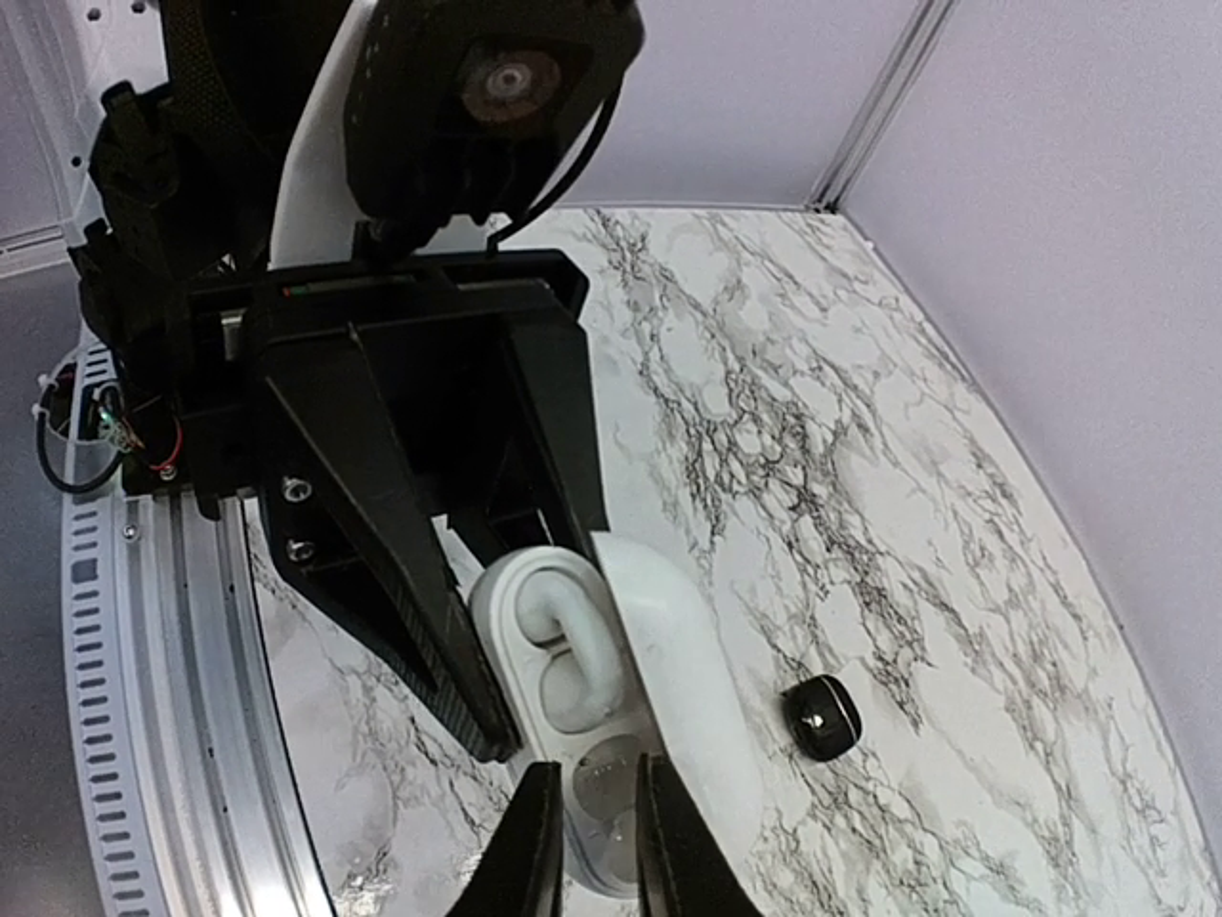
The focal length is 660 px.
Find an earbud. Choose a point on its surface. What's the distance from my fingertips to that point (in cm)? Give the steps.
Where the fingertips would meet: at (602, 786), depth: about 9.4 cm
Earbud: at (583, 679), depth: about 10.2 cm
Forward = object depth - fingertip depth = 10.2 - 9.4 = 0.8 cm
Right of the fingertips: about -0.3 cm
Down from the fingertips: about -1.5 cm
Distance = sqrt(forward^2 + right^2 + down^2) = sqrt(0.8^2 + (-0.3)^2 + (-1.5)^2) = 1.7 cm
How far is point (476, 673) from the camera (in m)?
0.102
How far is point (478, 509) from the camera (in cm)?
15.8
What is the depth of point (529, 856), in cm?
6.7
